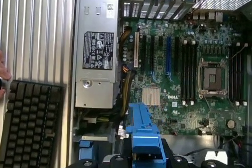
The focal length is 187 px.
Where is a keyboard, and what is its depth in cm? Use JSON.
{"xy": [28, 132], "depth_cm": 43.8}
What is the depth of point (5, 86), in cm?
47.4
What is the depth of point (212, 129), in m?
0.471
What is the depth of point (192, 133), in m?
0.469
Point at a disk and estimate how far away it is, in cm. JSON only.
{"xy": [144, 134], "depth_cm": 11.8}
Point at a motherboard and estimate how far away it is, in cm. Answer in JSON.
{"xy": [187, 79], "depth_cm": 47.0}
